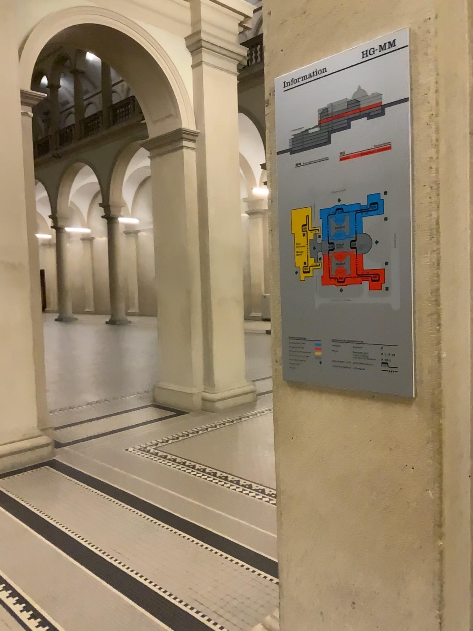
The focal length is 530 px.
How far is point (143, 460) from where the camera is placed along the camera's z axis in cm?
431

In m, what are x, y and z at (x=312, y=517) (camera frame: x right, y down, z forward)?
(0.23, 0.62, 1.57)

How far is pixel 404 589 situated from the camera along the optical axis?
1375 mm

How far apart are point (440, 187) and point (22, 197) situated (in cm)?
400

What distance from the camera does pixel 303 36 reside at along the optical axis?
4.92 feet

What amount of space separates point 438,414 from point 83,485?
3.22 m

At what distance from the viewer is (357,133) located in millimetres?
1376

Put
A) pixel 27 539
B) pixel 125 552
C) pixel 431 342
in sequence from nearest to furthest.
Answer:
pixel 431 342, pixel 125 552, pixel 27 539

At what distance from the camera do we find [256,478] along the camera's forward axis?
390 centimetres

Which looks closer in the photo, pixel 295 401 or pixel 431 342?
pixel 431 342

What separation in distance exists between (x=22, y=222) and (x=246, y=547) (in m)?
3.18

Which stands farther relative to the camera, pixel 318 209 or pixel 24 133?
pixel 24 133

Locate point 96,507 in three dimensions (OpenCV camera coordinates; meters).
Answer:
(-0.93, 1.32, 3.49)

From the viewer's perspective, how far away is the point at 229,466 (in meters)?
4.15

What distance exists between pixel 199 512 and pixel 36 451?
6.04ft

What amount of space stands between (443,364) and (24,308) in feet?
12.9

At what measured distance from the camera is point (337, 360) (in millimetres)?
1462

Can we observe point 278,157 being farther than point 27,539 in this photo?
No

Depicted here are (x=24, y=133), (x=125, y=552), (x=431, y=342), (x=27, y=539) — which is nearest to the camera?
(x=431, y=342)

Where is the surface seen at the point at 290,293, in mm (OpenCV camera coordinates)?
(165, -45, 1566)

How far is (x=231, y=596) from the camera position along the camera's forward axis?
2434mm

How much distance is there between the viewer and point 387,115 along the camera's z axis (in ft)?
4.32

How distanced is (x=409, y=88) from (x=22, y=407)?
13.6 ft
